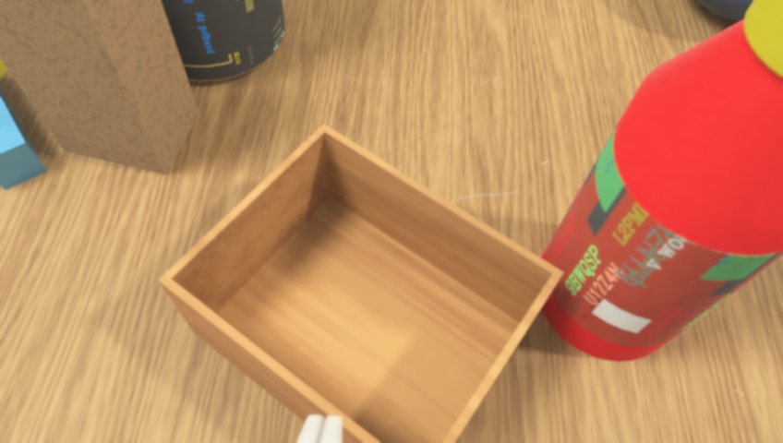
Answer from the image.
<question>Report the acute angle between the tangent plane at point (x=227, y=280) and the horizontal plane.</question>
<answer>90 degrees</answer>
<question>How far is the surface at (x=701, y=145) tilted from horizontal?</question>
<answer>64 degrees</answer>
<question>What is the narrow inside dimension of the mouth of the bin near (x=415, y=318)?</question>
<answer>2.6 in</answer>
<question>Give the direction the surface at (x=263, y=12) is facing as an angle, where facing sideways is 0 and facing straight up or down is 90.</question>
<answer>0 degrees</answer>
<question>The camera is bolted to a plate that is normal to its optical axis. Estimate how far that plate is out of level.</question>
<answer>31 degrees</answer>
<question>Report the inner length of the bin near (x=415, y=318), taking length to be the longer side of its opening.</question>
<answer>3.3 in</answer>
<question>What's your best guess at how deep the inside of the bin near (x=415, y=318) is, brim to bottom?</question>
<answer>1.5 in</answer>
